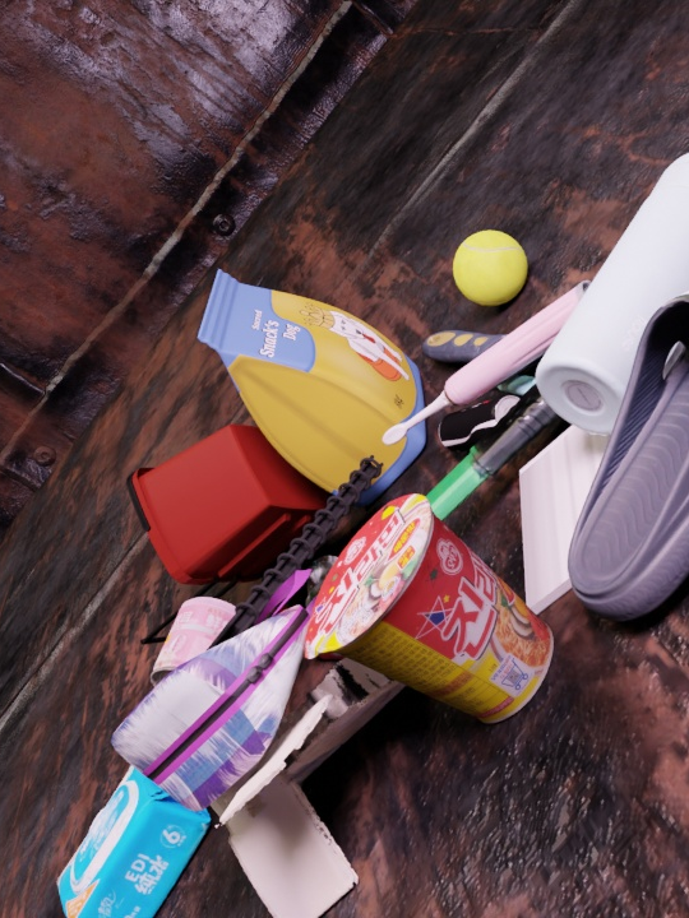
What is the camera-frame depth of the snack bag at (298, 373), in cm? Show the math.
Edge pixels: (212, 283), (409, 466)
Actual size across the view ≈ 23.4 cm
Size in the image = √((409 − 212)² + (466 − 283)²) = 269 px
Focal length ≈ 1170 px
Distance from the camera = focal length × actual size / size in the image = 1170 × 23.4 / 269 = 101.8 cm
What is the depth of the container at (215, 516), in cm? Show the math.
Edge pixels: (163, 567), (321, 489)
Actual size across the view ≈ 16.2 cm
Size in the image = √((321 − 163)² + (567 − 489)²) = 176 px
Distance from the camera = focal length × actual size / size in the image = 1170 × 16.2 / 176 = 107.7 cm
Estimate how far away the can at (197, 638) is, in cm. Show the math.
Edge pixels: (216, 597), (153, 683)
Actual size across the view ≈ 9.3 cm
Size in the image = √((216 − 153)² + (683 − 597)²) = 107 px
Distance from the camera = focal length × actual size / size in the image = 1170 × 9.3 / 107 = 101.7 cm
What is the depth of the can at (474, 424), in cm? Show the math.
Edge pixels: (438, 429), (520, 400)
Actual size across the view ≈ 6.6 cm
Size in the image = √((520 − 438)² + (429 − 400)²) = 87 px
Distance from the camera = focal length × actual size / size in the image = 1170 × 6.6 / 87 = 88.8 cm
